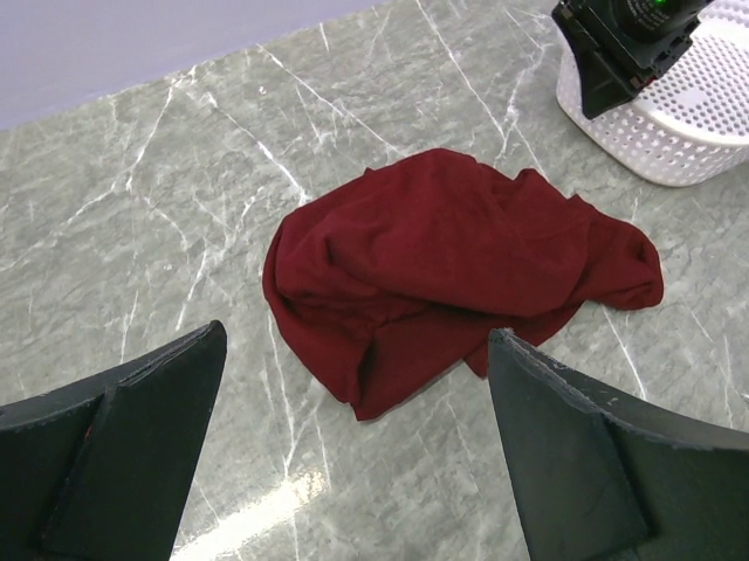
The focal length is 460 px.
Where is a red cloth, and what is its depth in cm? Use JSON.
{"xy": [391, 275], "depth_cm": 33.3}
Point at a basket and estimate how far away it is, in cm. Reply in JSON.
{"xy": [682, 133], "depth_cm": 39.4}
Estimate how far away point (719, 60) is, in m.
0.55
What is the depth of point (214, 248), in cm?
42.9
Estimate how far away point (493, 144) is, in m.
0.50
